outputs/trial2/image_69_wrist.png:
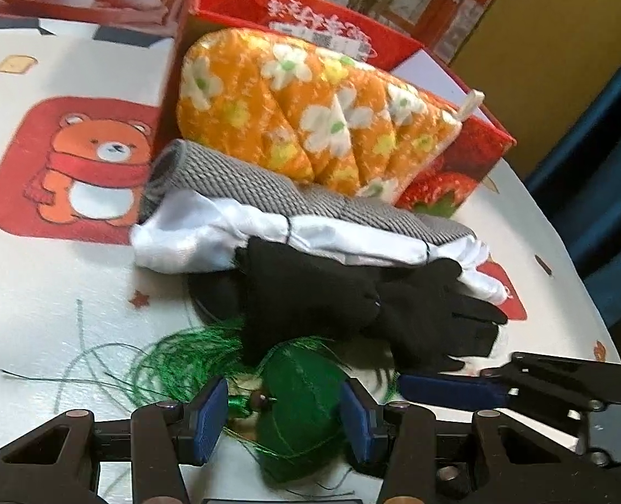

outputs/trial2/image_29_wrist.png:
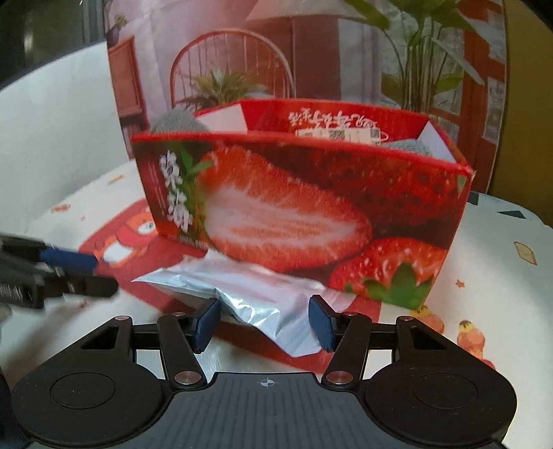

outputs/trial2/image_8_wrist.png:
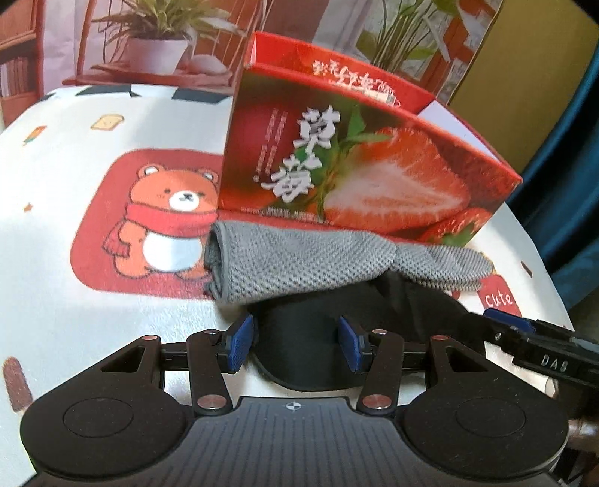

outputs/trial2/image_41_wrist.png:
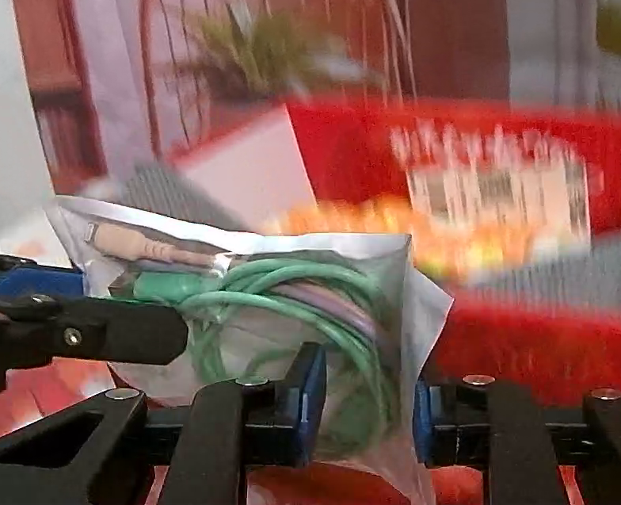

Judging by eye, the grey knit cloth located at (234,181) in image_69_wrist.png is 9.2 inches from the camera.
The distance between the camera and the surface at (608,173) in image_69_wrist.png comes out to 21.7 inches.
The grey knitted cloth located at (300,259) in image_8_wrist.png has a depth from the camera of 6.9 inches.
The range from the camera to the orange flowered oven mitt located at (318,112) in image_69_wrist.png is 9.9 inches.
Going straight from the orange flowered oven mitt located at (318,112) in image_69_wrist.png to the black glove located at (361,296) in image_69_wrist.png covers 4.7 inches.
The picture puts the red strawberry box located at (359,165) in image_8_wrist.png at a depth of 8.3 inches.
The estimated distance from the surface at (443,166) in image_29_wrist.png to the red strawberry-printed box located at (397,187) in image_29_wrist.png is 1.3 inches.
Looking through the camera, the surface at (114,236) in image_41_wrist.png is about 7.5 inches away.
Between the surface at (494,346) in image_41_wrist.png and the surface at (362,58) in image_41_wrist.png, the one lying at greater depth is the surface at (362,58) in image_41_wrist.png.
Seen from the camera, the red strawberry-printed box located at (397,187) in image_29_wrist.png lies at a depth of 5.5 inches.
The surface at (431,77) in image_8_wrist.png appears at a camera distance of 20.8 inches.
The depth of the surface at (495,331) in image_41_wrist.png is 7.0 inches.
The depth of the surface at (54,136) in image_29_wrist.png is 31.9 inches.
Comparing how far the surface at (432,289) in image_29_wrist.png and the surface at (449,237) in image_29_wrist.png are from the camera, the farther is the surface at (432,289) in image_29_wrist.png.
